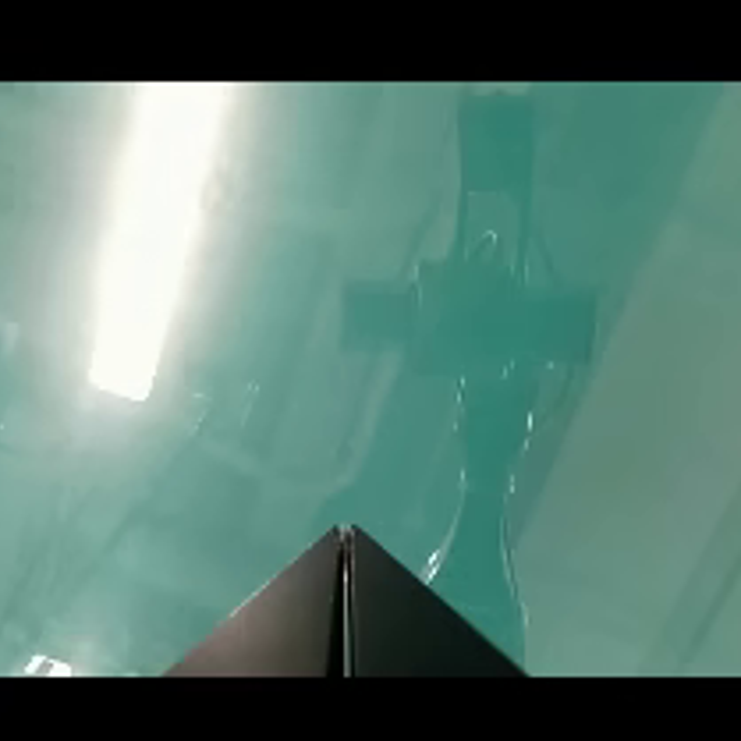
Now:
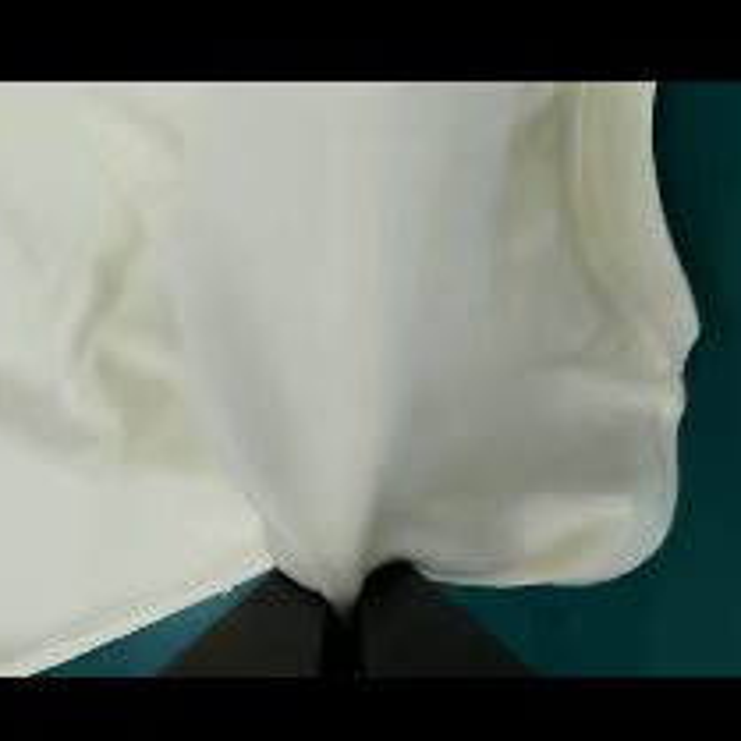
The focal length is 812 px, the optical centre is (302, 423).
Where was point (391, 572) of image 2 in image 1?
on the gripper
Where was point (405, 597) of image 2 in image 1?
on the gripper
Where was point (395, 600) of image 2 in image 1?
on the gripper
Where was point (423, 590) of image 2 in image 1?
on the gripper
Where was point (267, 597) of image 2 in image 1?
on the gripper
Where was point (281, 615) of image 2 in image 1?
on the gripper
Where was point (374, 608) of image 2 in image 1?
on the gripper
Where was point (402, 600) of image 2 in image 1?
on the gripper
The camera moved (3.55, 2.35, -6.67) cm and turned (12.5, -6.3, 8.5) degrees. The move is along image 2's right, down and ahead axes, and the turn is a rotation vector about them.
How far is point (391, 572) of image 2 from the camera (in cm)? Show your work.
In image 1: it moves with the camera, so can't triangulate
Depth by eye ≈ 14.2 cm
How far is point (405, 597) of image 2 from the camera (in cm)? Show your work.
In image 1: it moves with the camera, so can't triangulate
Depth by eye ≈ 13.0 cm
